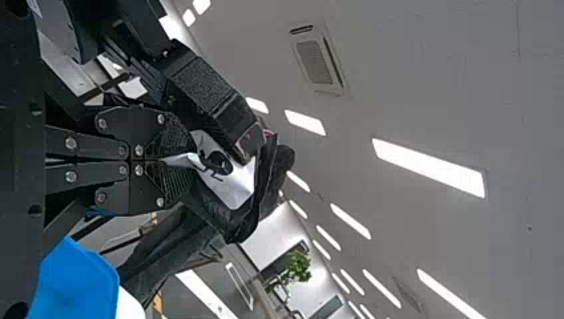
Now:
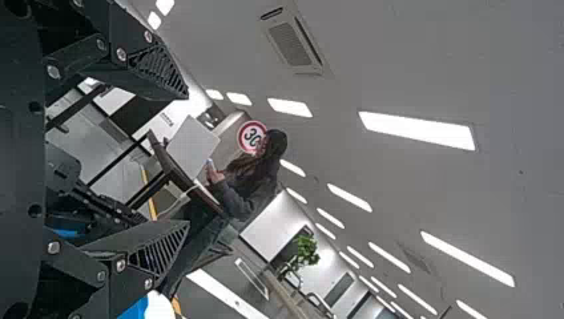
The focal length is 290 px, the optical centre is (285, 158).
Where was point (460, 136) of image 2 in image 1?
[471, 180]
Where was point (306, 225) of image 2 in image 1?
[303, 240]
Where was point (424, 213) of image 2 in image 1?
[424, 251]
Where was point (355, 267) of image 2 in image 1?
[346, 292]
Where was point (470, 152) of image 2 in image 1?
[479, 199]
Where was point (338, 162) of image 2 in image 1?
[344, 184]
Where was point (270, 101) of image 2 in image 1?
[287, 113]
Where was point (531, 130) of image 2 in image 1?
[545, 188]
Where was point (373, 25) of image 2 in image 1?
[398, 57]
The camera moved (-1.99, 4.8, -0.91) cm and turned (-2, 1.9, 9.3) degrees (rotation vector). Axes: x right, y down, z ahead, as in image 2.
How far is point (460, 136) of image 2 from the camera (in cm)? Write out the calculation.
Same point in image 1: (471, 180)
Lens distortion: small
With the camera's turn undone = (471, 180) rotated by (2, -1.9, -9.3) degrees = (458, 141)
Parallax in y = 141 − 136 = 5 px, too small to triangulate
Estimated depth ≈ 238.7 cm
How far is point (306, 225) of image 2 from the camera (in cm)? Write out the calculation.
Same point in image 1: (303, 240)
Lens distortion: small
With the camera's turn undone = (303, 240) rotated by (2, -1.9, -9.3) degrees = (305, 226)
Parallax in x = 305 − 306 = -1 px, too small to triangulate
Estimated depth ≈ 896.1 cm
